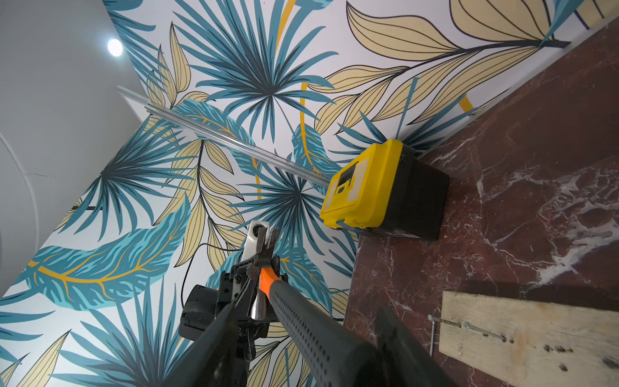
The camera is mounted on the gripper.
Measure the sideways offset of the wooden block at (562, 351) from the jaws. 23.7 cm right.
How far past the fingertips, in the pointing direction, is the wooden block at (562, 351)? Around 5.7 cm.
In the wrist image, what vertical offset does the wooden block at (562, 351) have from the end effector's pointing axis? 12.6 cm down.
